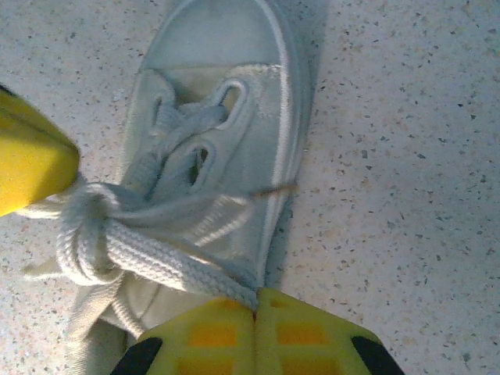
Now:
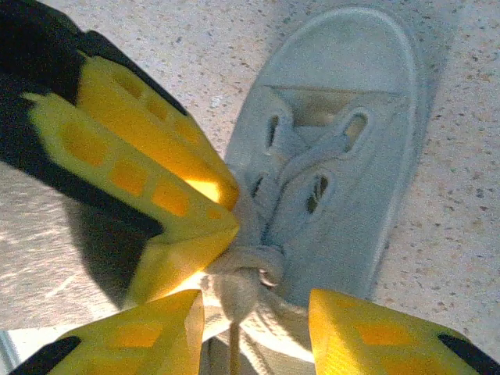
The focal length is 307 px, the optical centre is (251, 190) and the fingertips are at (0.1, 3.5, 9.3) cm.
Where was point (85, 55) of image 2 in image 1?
out of view
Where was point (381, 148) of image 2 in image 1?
[258, 116]
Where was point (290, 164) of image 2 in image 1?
[168, 138]
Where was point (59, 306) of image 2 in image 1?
out of view
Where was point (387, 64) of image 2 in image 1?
[255, 35]
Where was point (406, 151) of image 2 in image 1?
[283, 117]
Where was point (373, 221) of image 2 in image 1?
[259, 186]
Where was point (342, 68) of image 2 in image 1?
[215, 43]
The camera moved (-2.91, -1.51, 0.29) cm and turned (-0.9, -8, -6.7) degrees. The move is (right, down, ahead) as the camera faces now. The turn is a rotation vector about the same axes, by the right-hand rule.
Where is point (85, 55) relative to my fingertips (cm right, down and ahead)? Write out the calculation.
Same point in image 1: out of view, so can't triangulate
Depth by eye ≈ 8.8 cm
Right of the camera = (x - centre x) × depth / focal length = (85 - 251) × 8.8 / 307 = -4.8 cm
Down from the camera = (y - centre y) × depth / focal length = (55 - 190) × 8.8 / 307 = -3.9 cm
Offset = (right, down, depth) - fingertips = (-4.8, -3.9, 8.8) - (0.1, 3.5, 9.3) = (-4.9, -7.4, -0.5) cm
Would the fingertips close on that exact spot? no
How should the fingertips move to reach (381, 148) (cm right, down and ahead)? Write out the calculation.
Same point in image 1: (258, 116)
Lens distortion: small
With the camera's turn undone = (258, 116) rotated by (0.9, 8, 6.7) degrees = (310, 114)
Parallax in x = 310 - 381 = -71 px
Pixels from centre = 310 - 251 = 59 px
Depth = (focal length × move right - pixels from centre × move ahead) / parallax = (307 × (-2.91) - 59 × 0.29) / (-71) = (-893.37 - 17.11) / (-71) = -910.48 / (-71) = 12.8 cm
Right of the camera = (x - centre x) × depth / focal length = (381 - 251) × 12.8 / 307 = 5.4 cm
Down from the camera = (y - centre y) × depth / focal length = (148 - 190) × 12.8 / 307 = -1.8 cm
Offset = (right, down, depth) - fingertips = (5.4, -1.8, 12.8) - (0.1, 3.5, 9.3) = (5.3, -5.3, 3.5) cm
Would the fingertips close on that exact spot? no
